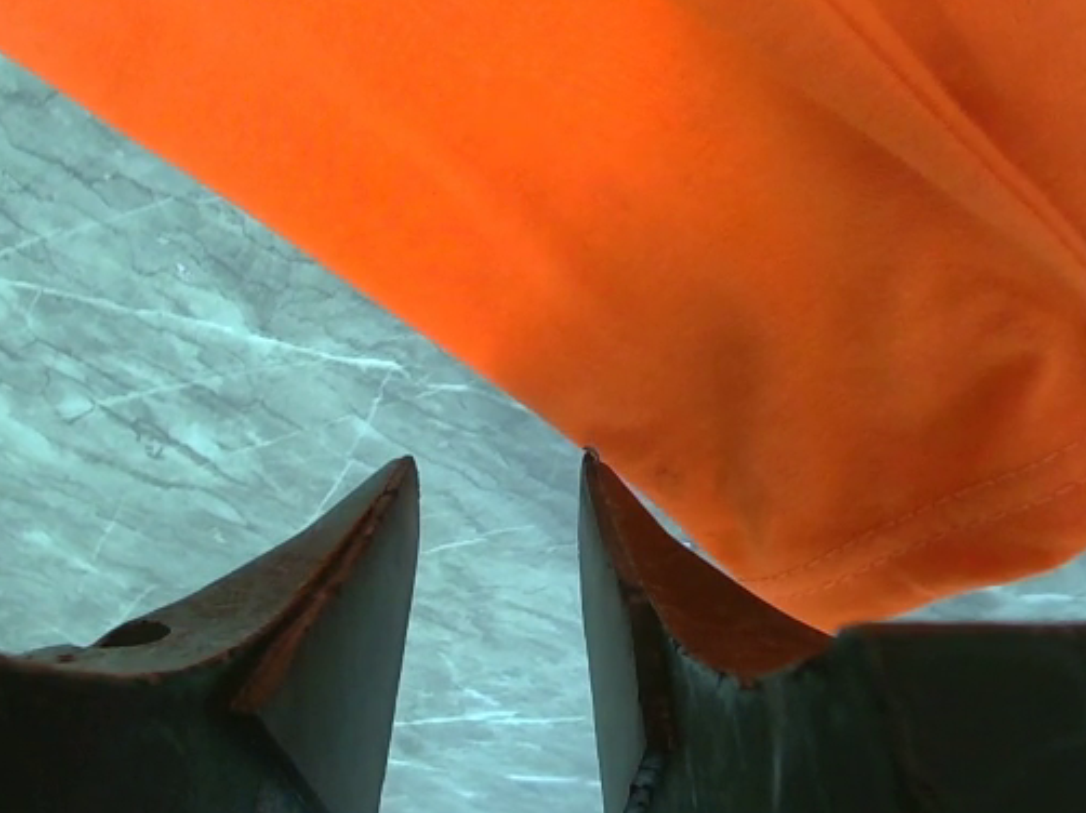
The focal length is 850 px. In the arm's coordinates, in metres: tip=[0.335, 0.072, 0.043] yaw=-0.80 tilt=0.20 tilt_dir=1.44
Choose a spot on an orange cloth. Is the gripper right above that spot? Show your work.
Orange cloth: pixel (779, 167)
Spot straight below the gripper: (517, 373)
Offset right in the image ≈ 0.042 m
Offset up in the image ≈ 0.048 m
Image right, in the arm's axes = (cos(yaw), sin(yaw)) = (cos(-0.80), sin(-0.80)) = (0.697, -0.717)
Image up, in the arm's axes = (-sin(yaw), cos(yaw)) = (0.717, 0.697)
Move = offset right × image right + offset up × image up = 0.042 × (0.697, -0.717) + 0.048 × (0.717, 0.697) = (0.064, 0.003) m
Goal = tip + move = (0.335, 0.072) + (0.064, 0.003) = (0.399, 0.075) m
Distance to move = √(0.064² + 0.003²) = 0.064 m
Lined up (within 0.02 m)? 0.064 ≥ 0.02, so no
